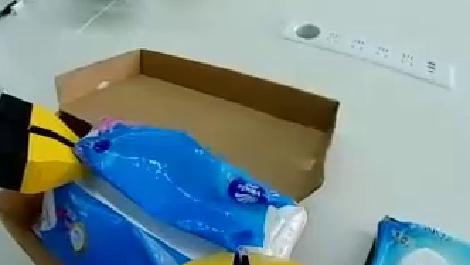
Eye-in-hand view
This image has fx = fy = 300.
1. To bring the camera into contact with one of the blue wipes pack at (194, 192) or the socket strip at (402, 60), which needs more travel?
the socket strip
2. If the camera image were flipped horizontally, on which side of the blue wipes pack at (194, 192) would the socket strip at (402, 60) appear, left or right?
left
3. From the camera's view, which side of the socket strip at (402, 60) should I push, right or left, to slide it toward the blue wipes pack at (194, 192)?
right
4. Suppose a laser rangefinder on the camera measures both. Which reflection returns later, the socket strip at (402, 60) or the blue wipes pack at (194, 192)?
the socket strip
